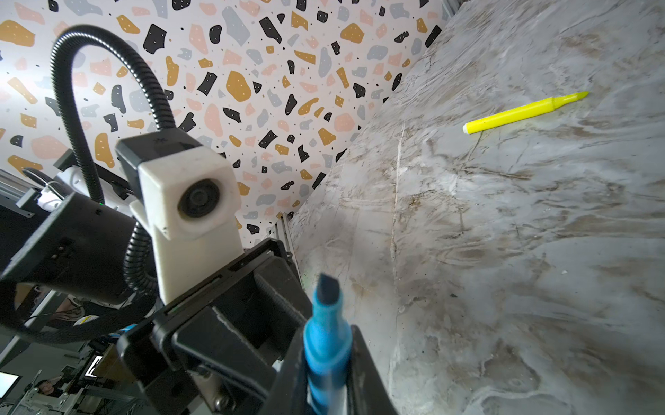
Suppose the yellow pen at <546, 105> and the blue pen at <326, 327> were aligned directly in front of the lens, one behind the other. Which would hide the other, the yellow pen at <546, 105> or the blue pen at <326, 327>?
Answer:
the blue pen
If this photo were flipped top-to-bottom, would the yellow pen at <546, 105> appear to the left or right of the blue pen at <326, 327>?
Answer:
right
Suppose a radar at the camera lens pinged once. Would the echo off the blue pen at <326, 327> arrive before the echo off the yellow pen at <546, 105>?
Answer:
yes
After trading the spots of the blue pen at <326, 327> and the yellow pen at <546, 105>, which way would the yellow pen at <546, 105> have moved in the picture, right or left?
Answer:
left
